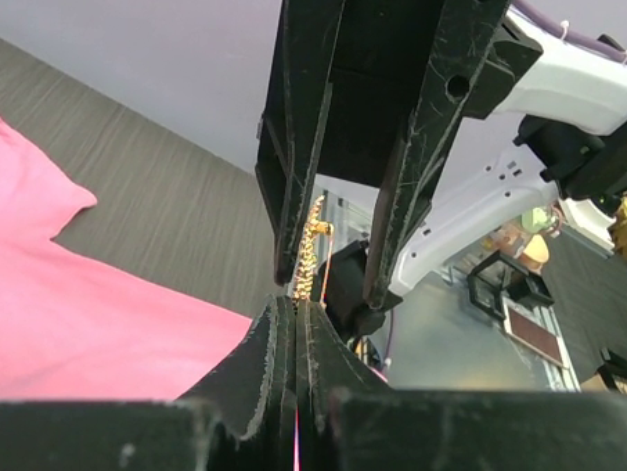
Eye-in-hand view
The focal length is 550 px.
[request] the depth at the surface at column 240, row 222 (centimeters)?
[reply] 75 centimeters
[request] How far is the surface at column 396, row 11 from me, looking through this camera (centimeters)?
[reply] 20 centimeters
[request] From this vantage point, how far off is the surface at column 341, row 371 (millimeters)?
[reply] 90 millimeters
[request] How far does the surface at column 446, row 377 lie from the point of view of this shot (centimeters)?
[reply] 77 centimeters
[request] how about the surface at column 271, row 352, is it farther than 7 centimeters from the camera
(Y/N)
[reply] Y
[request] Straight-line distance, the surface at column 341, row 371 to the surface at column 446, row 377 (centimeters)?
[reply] 73 centimeters
